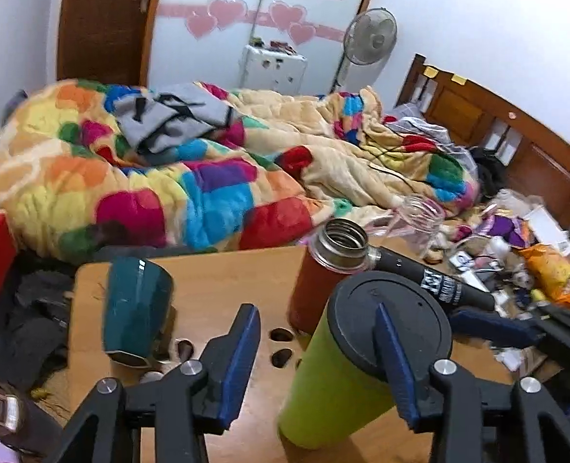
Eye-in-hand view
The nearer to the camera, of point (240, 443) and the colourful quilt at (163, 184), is point (240, 443).
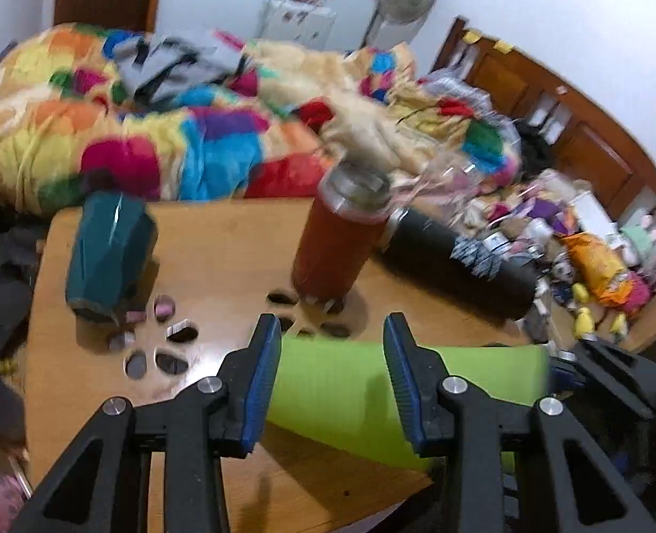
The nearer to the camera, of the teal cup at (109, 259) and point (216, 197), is the teal cup at (109, 259).
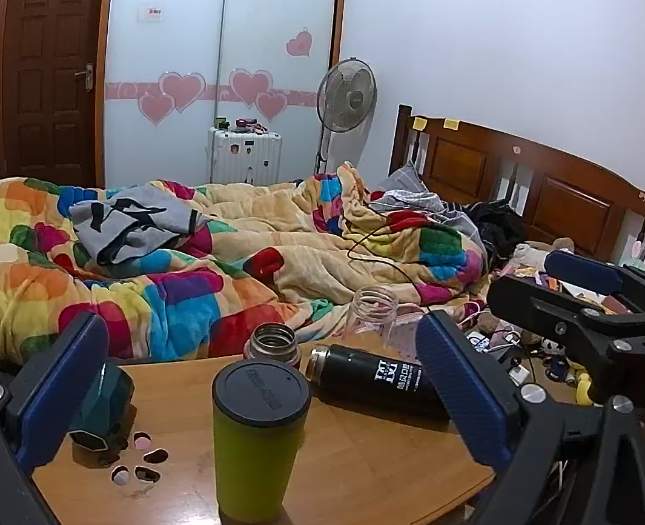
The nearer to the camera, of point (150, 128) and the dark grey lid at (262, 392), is the dark grey lid at (262, 392).
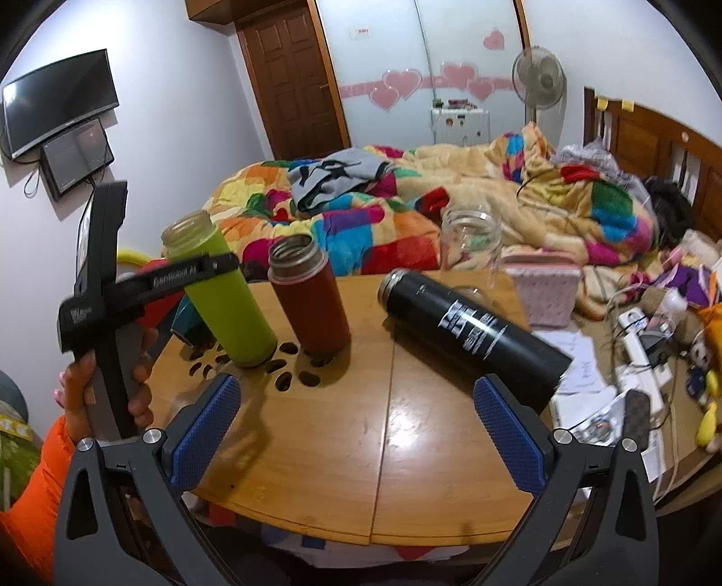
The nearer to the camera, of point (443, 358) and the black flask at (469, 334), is the black flask at (469, 334).
